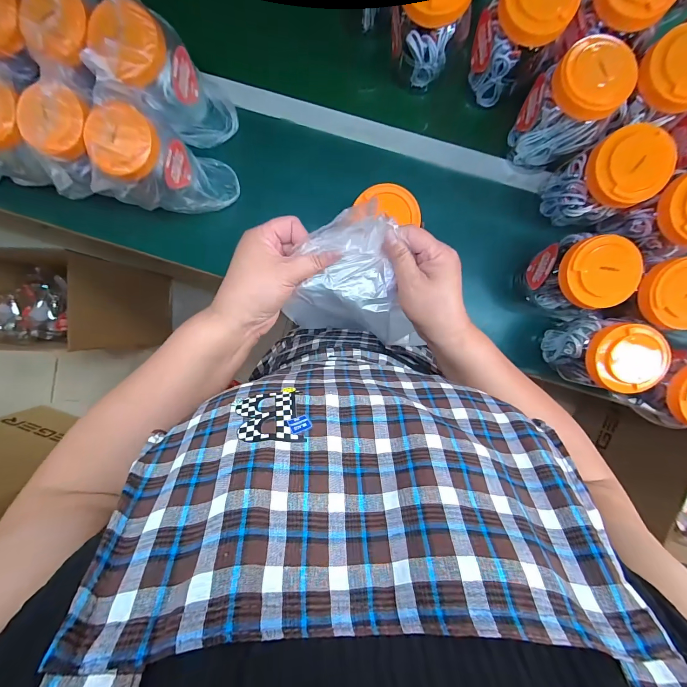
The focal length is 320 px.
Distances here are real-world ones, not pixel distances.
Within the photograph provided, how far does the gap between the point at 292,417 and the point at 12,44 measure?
2.357ft

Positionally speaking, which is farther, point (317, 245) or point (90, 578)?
point (317, 245)

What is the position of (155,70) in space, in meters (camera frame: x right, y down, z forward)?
(-0.265, -0.384, 0.447)

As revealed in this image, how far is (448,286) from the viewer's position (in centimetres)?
29.7

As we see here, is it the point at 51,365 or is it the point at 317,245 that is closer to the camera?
the point at 317,245

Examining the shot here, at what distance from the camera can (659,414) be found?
0.52 m

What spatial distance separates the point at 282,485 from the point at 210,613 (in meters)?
0.06

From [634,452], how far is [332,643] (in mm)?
1503

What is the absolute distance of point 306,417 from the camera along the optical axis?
0.20m

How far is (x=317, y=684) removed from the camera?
0.12 metres

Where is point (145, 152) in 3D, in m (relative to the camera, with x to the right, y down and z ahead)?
(-0.279, -0.268, 0.446)

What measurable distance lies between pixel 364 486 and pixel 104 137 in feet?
1.89

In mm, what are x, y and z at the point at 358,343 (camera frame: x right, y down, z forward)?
(19, 0, 407)

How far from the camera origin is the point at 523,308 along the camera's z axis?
613 millimetres

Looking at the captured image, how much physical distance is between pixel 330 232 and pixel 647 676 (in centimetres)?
31.0

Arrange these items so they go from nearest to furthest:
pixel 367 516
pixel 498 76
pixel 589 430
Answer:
1. pixel 367 516
2. pixel 498 76
3. pixel 589 430

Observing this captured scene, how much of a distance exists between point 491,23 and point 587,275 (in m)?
0.37

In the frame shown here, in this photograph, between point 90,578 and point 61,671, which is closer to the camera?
point 61,671

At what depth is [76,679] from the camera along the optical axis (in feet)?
0.35

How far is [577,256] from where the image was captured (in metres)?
0.42

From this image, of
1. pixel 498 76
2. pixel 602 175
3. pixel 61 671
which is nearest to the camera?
pixel 61 671

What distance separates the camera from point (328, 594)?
141 mm

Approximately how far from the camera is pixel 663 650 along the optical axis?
0.452ft
